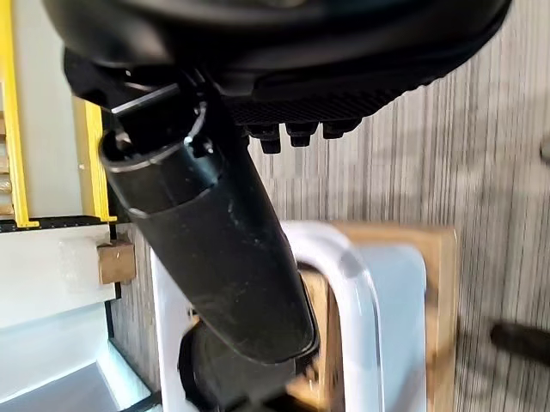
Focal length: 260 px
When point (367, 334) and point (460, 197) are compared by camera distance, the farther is point (460, 197).
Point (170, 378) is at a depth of five hundred twenty millimetres.
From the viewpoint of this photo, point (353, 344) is two hundred thirty-eight millimetres away.
